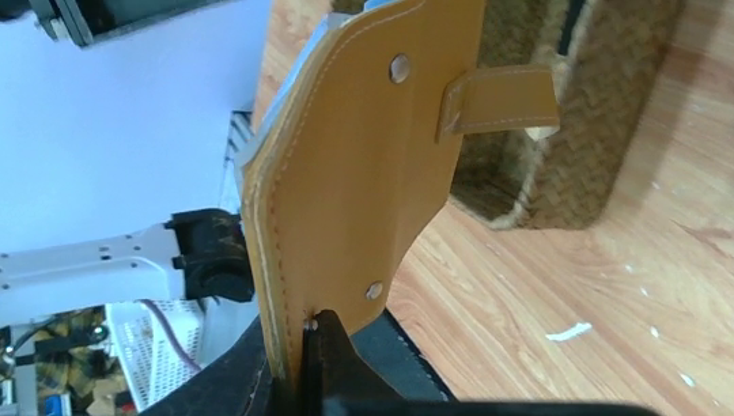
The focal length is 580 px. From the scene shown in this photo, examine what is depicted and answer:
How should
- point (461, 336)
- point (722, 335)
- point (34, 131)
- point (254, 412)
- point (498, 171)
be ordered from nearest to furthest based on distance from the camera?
point (254, 412), point (722, 335), point (498, 171), point (461, 336), point (34, 131)

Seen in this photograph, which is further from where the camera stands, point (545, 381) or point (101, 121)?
point (101, 121)

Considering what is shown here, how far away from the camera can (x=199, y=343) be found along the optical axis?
3.318 ft

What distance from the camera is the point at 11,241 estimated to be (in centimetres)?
80.0

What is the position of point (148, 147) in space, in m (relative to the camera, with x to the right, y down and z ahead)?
(-0.314, -0.087, 0.822)

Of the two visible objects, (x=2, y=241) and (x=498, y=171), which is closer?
(x=498, y=171)

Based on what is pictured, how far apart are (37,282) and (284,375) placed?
0.48m

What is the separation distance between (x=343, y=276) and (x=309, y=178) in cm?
3.3

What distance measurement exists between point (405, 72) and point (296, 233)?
0.05 meters

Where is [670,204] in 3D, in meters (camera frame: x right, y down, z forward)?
(0.149, -0.001, 0.298)

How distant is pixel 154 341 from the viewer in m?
1.03

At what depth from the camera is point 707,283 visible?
0.925ft

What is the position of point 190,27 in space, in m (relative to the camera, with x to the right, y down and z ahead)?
(-0.232, -0.236, 0.765)

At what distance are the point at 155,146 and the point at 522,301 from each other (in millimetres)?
621

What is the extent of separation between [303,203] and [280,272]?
15mm

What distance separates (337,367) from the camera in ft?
0.32

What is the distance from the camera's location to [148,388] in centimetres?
106.3

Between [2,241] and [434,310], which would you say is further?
[2,241]

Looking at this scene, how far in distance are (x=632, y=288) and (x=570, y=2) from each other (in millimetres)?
164

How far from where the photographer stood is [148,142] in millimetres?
819

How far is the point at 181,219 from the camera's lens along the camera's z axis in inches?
22.31

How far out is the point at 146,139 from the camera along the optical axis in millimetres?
816

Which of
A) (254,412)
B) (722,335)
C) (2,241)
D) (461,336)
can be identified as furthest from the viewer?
(2,241)
